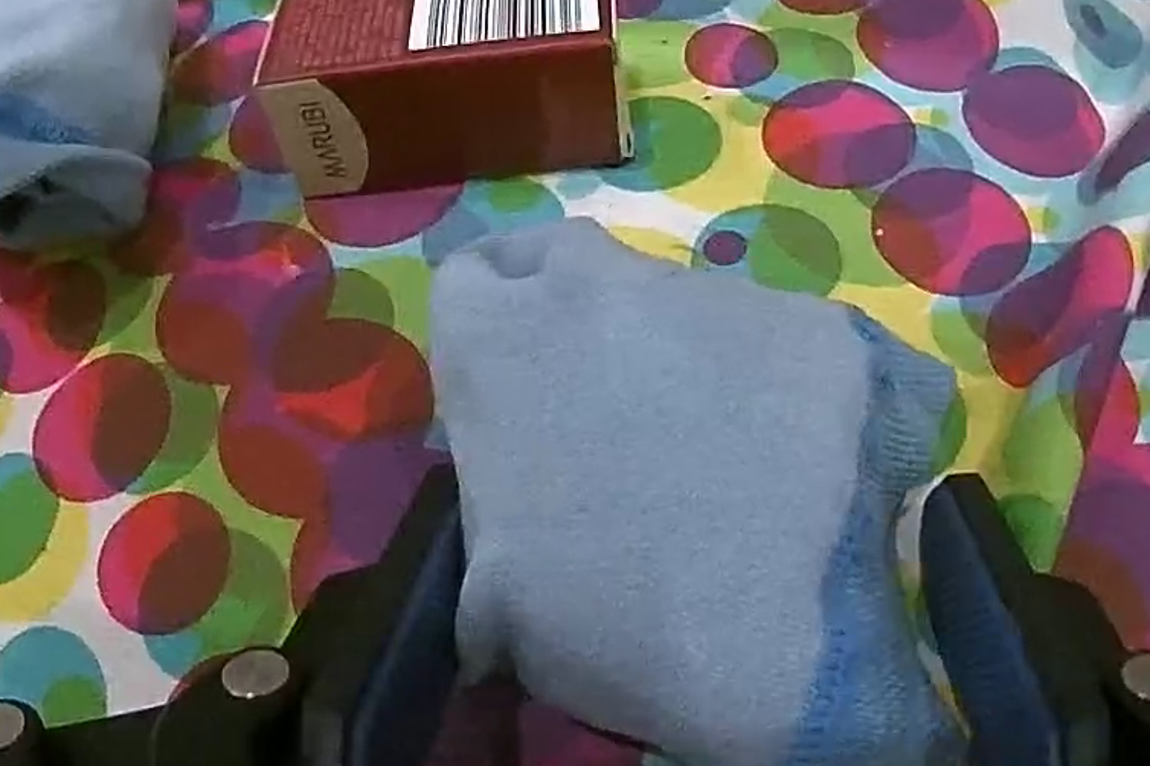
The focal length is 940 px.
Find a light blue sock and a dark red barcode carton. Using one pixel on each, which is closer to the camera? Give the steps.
Light blue sock: at (690, 461), depth ≈ 9.6 cm
Dark red barcode carton: at (468, 69), depth ≈ 14.5 cm
Compare the depths: 9.6 < 14.5
Answer: light blue sock
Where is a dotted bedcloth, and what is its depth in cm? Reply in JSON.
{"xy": [918, 69], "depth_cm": 18.4}
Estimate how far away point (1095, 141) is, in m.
0.173
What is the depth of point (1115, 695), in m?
0.073
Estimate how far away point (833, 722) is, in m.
0.084
